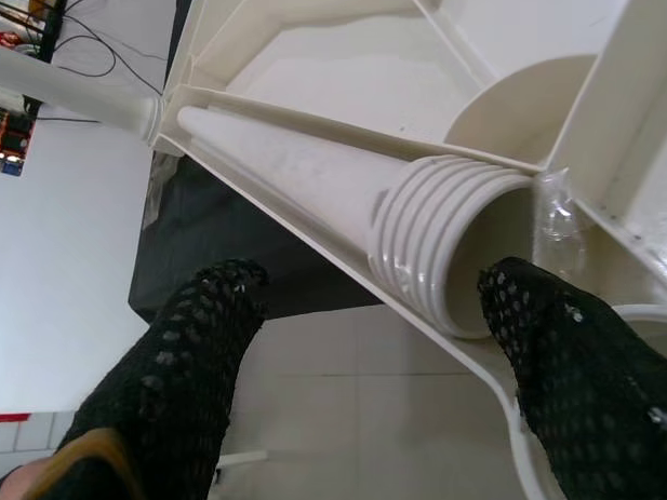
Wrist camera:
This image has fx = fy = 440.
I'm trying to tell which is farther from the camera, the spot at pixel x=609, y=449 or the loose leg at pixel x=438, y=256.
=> The loose leg at pixel x=438, y=256
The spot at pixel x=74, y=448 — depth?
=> 5.4 cm
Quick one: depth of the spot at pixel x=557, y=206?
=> 9.7 cm
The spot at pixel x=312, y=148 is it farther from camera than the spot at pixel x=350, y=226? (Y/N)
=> Y
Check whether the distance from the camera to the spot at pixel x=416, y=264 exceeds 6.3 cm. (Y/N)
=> Y
